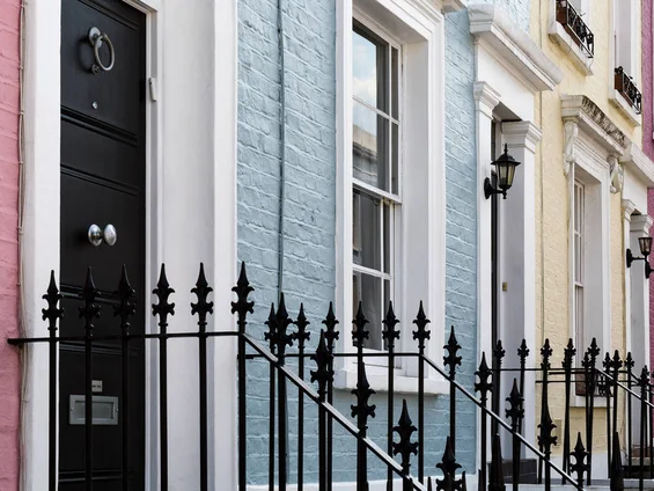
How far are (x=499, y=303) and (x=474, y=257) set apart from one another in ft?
4.27

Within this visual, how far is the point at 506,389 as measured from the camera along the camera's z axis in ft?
33.8

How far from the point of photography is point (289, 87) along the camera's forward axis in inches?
264

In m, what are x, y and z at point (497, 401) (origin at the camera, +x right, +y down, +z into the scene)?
(1.05, 0.96, 8.56)

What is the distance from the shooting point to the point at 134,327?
5.68 metres

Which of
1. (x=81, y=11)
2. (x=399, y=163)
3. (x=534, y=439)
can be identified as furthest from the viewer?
(x=534, y=439)

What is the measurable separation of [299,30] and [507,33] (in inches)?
124

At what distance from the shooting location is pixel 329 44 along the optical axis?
716cm

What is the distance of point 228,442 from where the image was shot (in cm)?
582

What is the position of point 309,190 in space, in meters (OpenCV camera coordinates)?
(-0.09, -0.27, 6.83)

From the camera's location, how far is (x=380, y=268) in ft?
26.2

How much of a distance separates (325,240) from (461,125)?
2.39 metres

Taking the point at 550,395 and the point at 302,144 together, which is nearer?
the point at 302,144

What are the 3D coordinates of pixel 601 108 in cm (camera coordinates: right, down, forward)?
(273, -136, 1384)

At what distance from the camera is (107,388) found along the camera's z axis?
5.40 meters

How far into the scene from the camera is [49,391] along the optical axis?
4.63 m

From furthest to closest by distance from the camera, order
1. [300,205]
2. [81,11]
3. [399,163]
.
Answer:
[399,163], [300,205], [81,11]

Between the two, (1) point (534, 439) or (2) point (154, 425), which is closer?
(2) point (154, 425)

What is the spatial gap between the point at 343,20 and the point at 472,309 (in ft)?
8.74

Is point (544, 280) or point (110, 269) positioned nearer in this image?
point (110, 269)

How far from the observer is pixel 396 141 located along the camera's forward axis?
8320 mm

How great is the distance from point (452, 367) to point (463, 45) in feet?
10.8

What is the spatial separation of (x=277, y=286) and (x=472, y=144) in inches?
126
